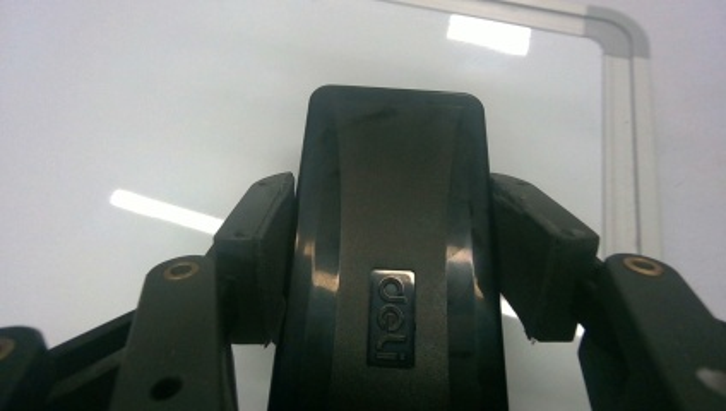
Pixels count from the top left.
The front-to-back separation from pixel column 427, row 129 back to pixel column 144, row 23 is 6.3 cm.
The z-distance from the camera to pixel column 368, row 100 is 9.8 cm.
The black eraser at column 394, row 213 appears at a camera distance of 8.5 cm.
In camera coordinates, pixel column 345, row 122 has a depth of 9.5 cm.
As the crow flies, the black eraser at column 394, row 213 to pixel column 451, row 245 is 1.4 cm.
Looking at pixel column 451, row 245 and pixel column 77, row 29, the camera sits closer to pixel column 451, row 245.
